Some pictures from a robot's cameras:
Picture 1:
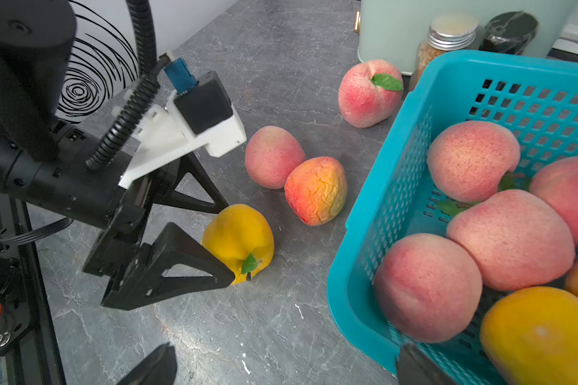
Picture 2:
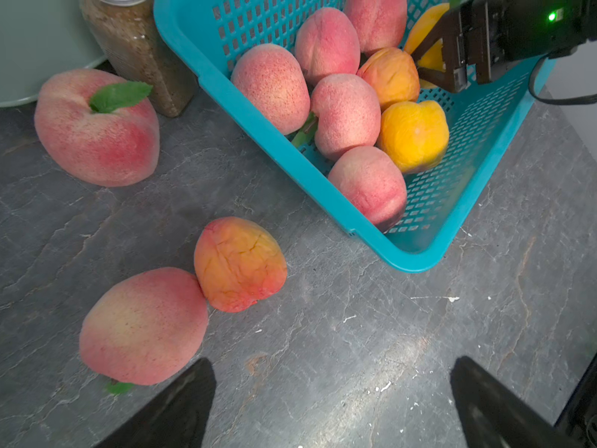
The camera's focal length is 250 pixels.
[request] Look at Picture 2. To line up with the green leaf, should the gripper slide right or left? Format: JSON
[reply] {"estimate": "left"}
